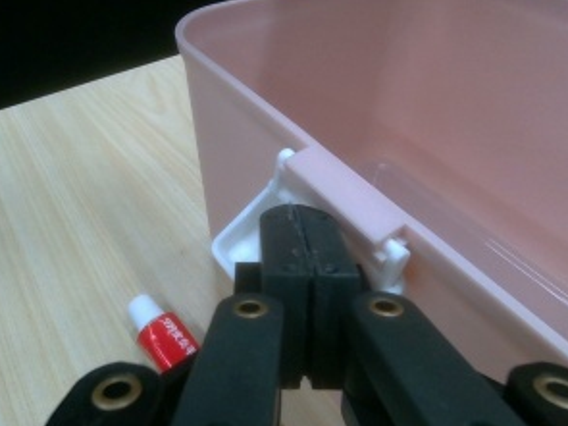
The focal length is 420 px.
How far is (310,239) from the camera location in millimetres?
81

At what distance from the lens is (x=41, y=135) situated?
30.3cm

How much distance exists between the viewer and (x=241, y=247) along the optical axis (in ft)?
0.33

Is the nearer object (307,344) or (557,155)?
(307,344)

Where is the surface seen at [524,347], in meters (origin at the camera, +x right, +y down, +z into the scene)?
(0.039, 0.022, 0.070)

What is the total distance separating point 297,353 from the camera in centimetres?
7.5

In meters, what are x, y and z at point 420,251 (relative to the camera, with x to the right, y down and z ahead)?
(0.028, 0.008, 0.090)

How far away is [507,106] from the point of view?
0.22 metres

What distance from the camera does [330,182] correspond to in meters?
0.10

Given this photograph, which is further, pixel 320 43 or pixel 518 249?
pixel 518 249

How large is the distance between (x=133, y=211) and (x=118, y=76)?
0.17 metres

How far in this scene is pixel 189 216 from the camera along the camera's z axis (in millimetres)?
257

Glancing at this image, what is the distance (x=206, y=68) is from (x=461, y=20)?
0.16 m

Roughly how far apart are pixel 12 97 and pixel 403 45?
34.9 cm

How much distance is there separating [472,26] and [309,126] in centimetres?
9.7

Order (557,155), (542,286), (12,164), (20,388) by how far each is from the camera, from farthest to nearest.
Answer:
1. (12,164)
2. (542,286)
3. (557,155)
4. (20,388)

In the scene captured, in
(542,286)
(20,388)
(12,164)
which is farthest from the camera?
(12,164)

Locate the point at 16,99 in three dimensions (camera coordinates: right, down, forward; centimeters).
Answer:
(-25.4, -10.8, 37.7)

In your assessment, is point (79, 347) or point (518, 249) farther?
point (518, 249)

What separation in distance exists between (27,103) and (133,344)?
244 millimetres

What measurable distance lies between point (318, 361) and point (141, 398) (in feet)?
0.11

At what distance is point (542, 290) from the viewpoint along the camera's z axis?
0.24 m

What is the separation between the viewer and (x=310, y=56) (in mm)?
213
